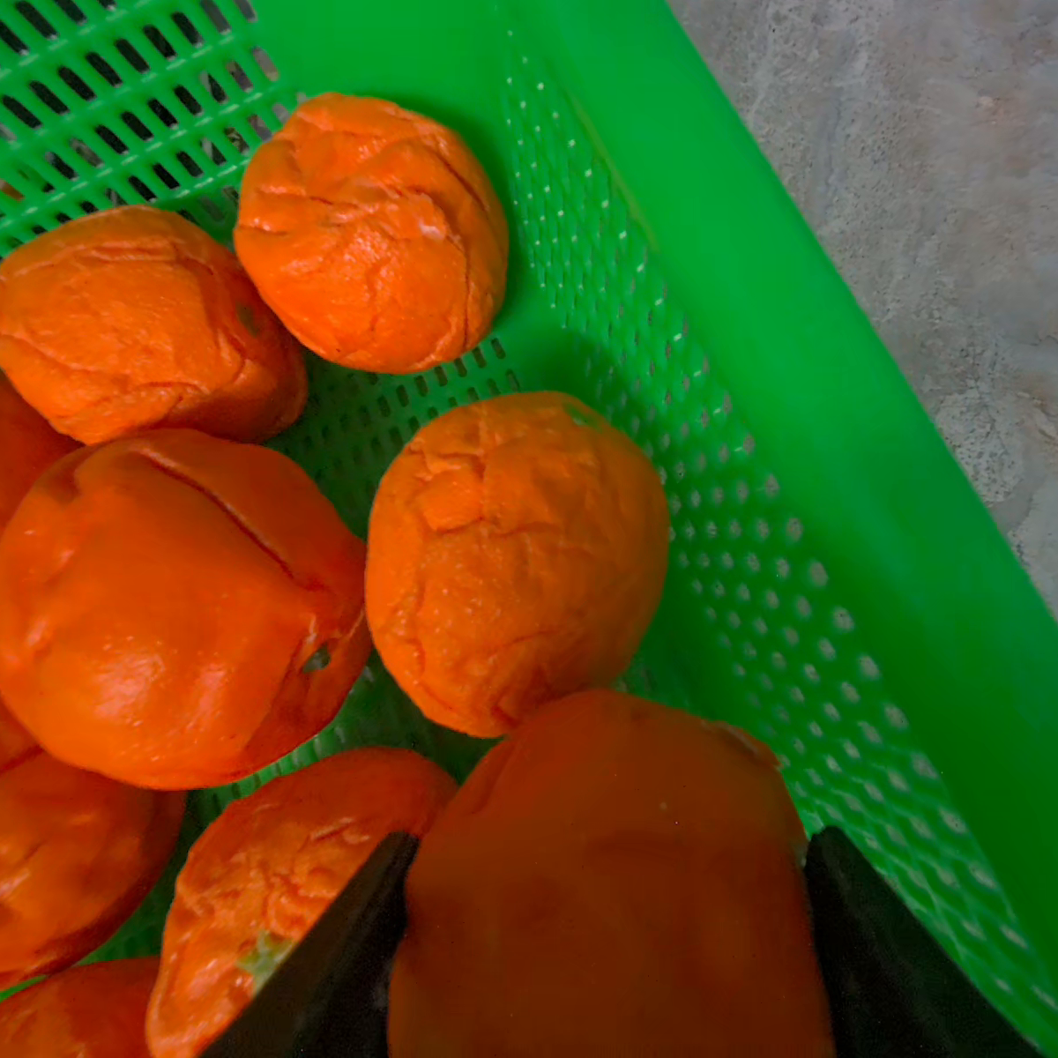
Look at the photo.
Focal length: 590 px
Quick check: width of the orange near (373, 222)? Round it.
About 0.06 m.
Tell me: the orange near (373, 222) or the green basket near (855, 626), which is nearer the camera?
The green basket.
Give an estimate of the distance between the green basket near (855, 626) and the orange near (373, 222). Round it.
About 0.13 m.
